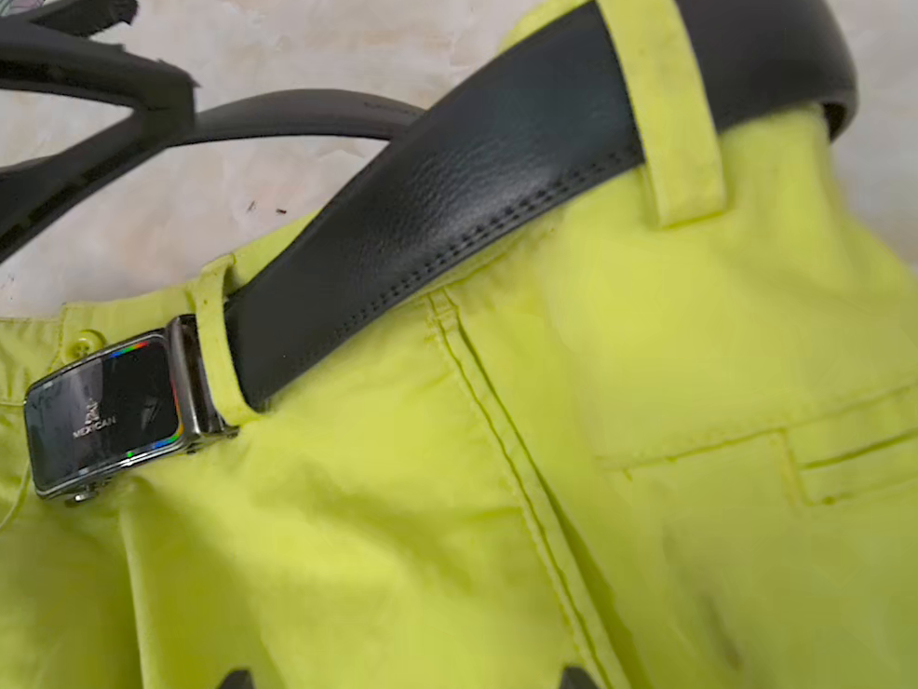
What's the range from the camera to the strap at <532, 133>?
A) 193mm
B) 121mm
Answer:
B) 121mm
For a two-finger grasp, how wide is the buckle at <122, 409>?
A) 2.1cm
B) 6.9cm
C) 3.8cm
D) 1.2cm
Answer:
C) 3.8cm
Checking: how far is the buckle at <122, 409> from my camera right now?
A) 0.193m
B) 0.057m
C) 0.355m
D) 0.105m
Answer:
A) 0.193m
